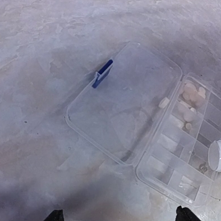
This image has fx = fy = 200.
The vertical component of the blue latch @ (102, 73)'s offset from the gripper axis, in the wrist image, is 0.05 m up.
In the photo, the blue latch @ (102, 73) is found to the left of the gripper.
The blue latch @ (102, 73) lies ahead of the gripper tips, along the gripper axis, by 0.12 m.
